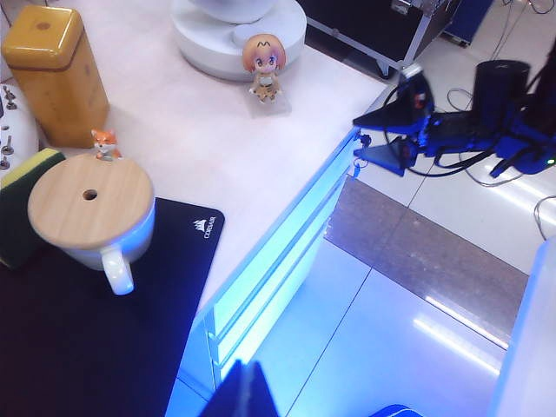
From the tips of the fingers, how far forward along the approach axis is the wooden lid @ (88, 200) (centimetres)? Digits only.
25.1
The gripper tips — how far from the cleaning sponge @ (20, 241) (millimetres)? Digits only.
375
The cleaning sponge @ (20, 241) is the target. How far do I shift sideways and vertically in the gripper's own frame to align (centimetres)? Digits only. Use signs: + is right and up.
-24.7, -13.1
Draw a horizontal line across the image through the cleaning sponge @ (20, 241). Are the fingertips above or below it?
Below
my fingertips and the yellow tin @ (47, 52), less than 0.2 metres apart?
No
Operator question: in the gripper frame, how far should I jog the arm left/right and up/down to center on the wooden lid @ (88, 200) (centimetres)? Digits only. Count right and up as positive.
-17.1, -8.7
